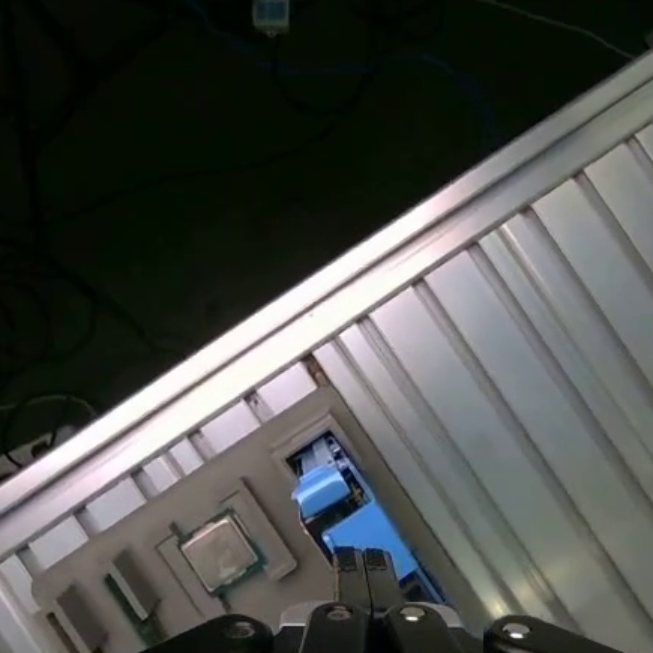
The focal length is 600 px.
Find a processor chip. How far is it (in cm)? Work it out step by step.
Location: (218, 551)
Endpoints: (203, 527), (237, 578)
Apparent span = sqrt((237 - 203)**2 + (578 - 527)**2) = 61 px
True span ~ 3.4 cm
Distance from the camera = focal length * true span / apparent span = 600 * 3.4 / 61 = 33.4 cm
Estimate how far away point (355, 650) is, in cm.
9.6
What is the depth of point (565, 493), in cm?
35.5
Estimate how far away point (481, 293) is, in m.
0.356
